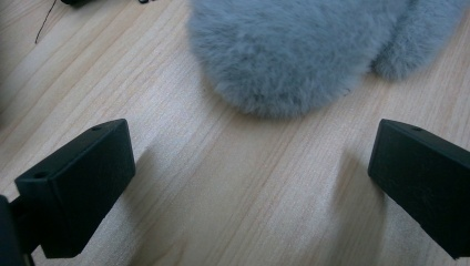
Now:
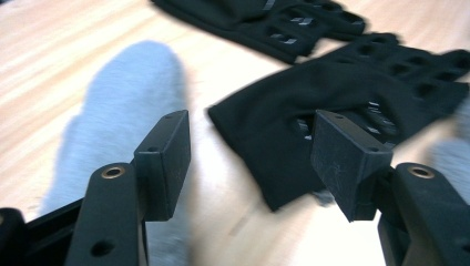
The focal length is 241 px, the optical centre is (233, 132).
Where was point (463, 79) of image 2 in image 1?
out of view
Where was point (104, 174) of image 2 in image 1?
on the gripper
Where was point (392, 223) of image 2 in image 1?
on the gripper
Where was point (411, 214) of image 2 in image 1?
on the gripper
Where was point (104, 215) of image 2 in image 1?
on the gripper
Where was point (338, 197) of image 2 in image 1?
on the gripper
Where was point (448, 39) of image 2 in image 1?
out of view
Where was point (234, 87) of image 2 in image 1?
out of view
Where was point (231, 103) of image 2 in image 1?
out of view
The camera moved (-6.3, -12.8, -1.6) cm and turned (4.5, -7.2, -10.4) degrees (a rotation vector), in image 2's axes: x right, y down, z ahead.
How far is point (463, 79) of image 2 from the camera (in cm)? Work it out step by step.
Same point in image 1: out of view, so can't triangulate
Depth ~ 19.6 cm
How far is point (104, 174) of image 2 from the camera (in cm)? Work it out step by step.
Same point in image 1: it moves with the camera, so can't triangulate
Depth ~ 7.0 cm
